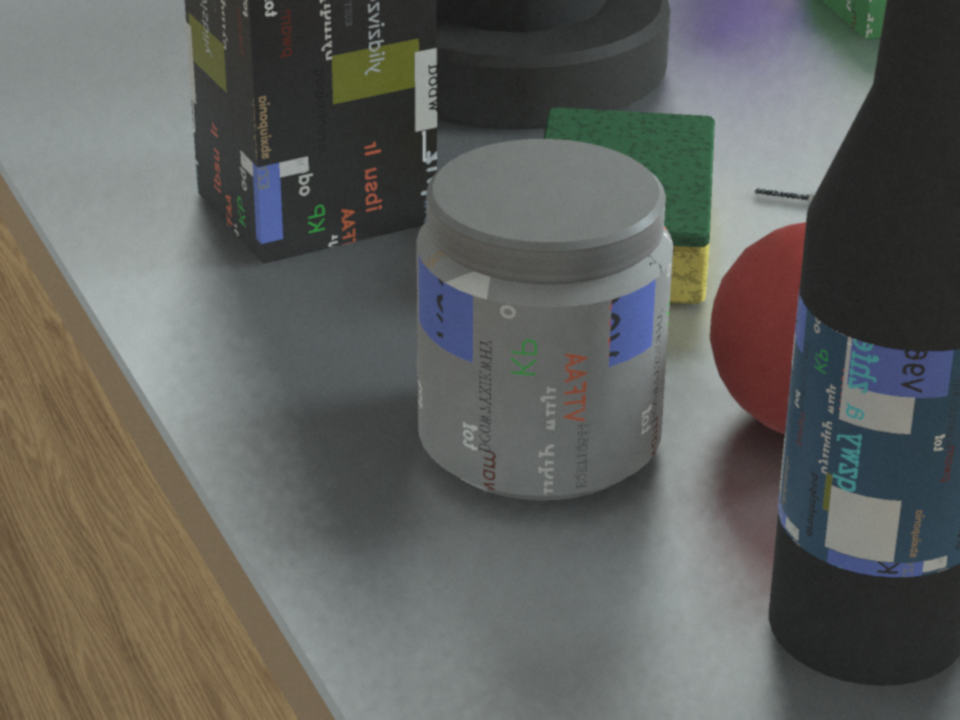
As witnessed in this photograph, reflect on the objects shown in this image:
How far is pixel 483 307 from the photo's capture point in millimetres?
680

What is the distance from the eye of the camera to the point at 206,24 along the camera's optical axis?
0.84 m

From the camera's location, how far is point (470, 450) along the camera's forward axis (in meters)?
0.71

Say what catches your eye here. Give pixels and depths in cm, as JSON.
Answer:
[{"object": "jar", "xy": [542, 318], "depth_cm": 67.6}]

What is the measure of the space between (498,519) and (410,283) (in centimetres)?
16.0

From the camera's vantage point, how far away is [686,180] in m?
0.85

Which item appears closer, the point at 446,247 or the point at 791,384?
the point at 791,384

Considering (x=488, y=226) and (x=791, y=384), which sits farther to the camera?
(x=488, y=226)

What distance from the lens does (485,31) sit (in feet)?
3.17

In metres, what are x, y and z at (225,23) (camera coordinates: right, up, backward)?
(-0.097, 0.128, -0.826)

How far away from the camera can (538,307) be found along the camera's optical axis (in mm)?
674

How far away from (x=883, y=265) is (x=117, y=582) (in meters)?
1.19

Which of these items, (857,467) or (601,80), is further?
(601,80)

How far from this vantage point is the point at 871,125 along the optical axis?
571 mm

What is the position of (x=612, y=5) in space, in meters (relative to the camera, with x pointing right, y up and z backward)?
(0.061, 0.162, -0.994)

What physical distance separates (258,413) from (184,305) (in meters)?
0.08

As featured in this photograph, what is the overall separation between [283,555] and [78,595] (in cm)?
101.0

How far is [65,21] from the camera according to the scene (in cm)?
106.3
